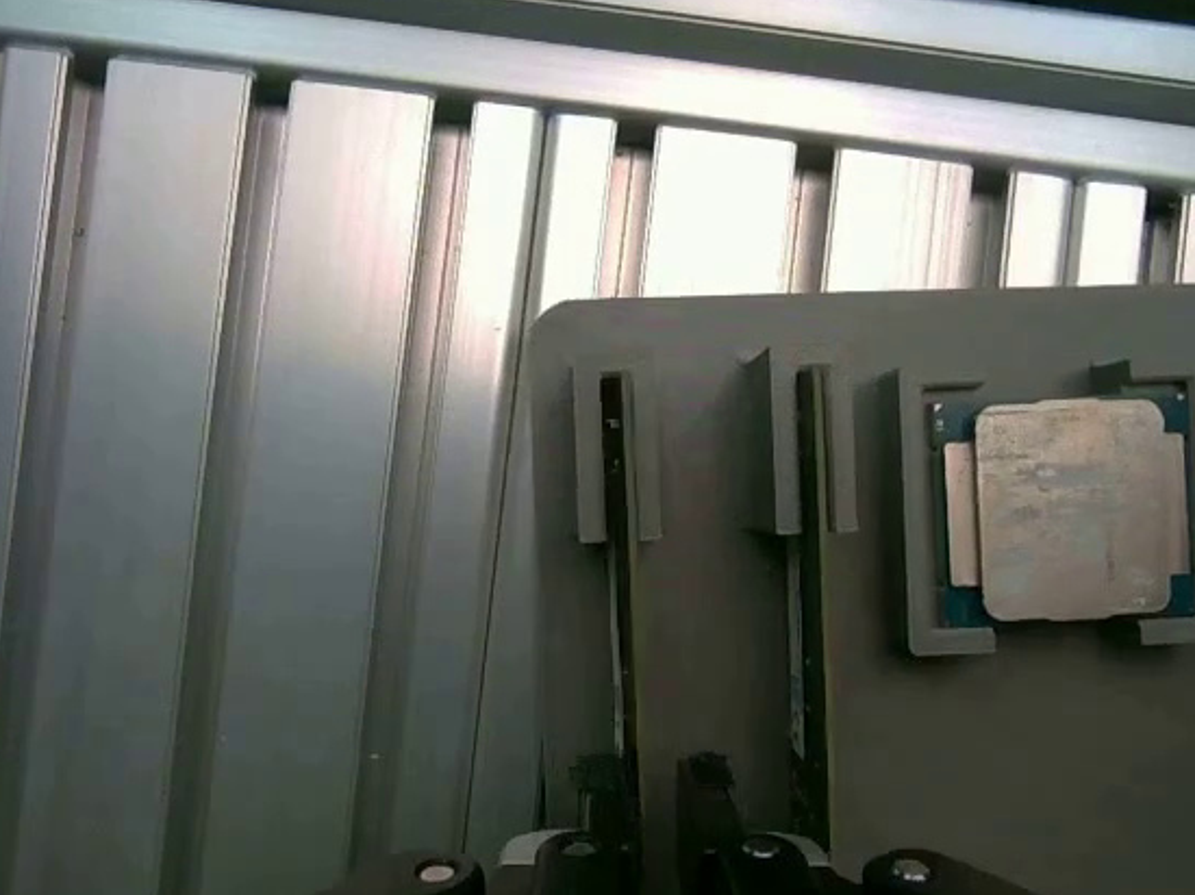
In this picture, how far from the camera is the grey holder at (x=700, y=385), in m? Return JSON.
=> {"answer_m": 0.179}
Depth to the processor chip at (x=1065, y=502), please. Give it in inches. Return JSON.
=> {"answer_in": 6.6}
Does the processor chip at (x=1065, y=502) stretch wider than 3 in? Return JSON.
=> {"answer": false}
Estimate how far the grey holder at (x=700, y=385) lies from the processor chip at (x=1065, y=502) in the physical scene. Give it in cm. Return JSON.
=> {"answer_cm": 7.6}
